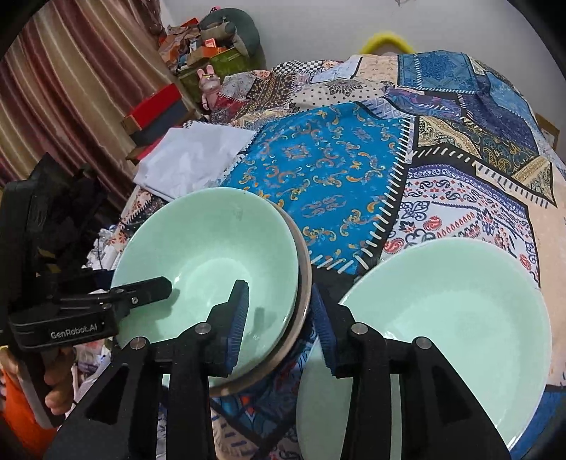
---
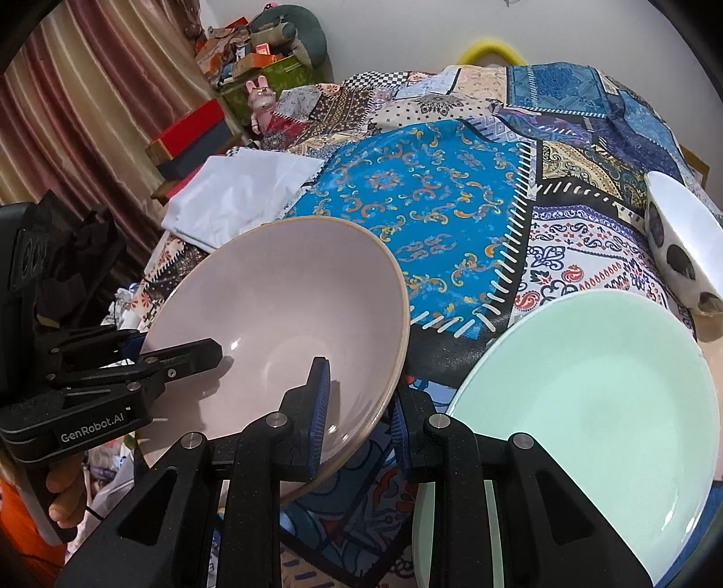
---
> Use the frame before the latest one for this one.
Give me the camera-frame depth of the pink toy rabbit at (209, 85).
about 745 millimetres
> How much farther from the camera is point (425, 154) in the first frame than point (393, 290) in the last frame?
79 millimetres
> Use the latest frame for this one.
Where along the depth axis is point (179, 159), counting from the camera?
about 687 millimetres
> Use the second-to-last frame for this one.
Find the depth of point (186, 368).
about 57 millimetres
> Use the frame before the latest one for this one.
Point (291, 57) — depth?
about 1202 millimetres
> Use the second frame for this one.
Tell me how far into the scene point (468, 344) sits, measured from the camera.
about 145 millimetres
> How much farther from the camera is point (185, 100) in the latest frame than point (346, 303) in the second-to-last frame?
919 millimetres
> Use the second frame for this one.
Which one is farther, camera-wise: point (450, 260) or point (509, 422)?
point (450, 260)
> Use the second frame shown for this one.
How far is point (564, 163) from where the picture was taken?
about 190 millimetres
